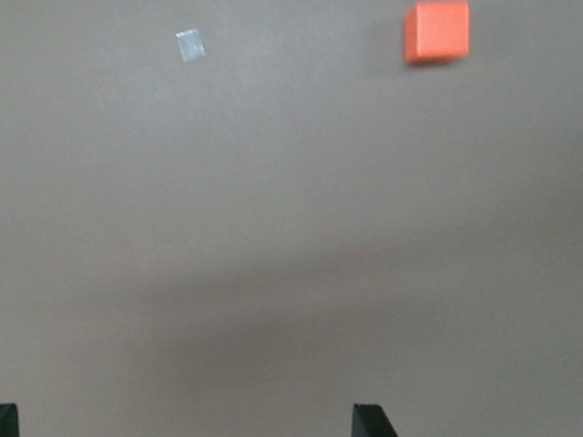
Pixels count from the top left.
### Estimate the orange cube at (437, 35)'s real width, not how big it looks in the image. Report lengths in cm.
5.7 centimetres wide.

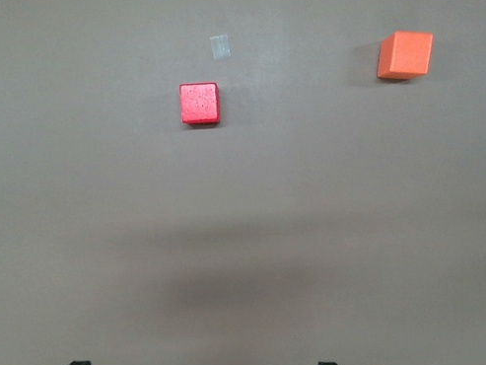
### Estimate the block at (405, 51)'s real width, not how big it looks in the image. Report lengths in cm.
5.9 centimetres wide.

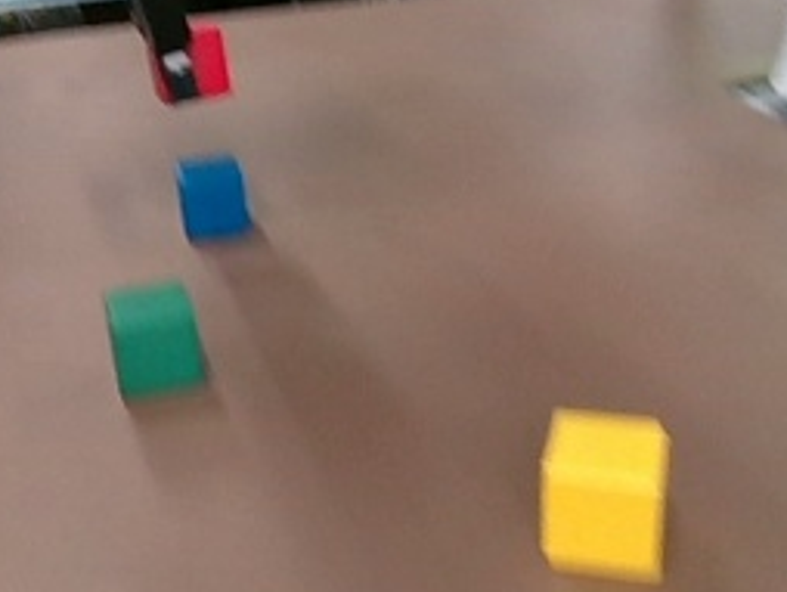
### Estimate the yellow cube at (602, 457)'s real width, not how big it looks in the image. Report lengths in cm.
5.1 centimetres wide.

